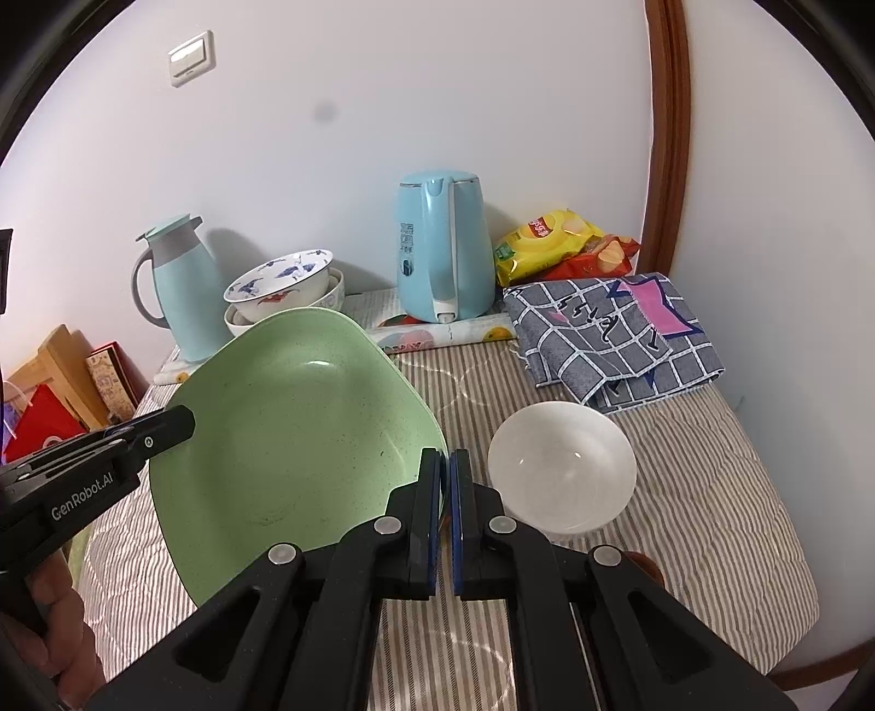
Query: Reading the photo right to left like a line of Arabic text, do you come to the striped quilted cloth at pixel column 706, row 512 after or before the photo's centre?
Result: Before.
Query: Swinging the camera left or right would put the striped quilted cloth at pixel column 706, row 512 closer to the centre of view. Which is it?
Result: Right.
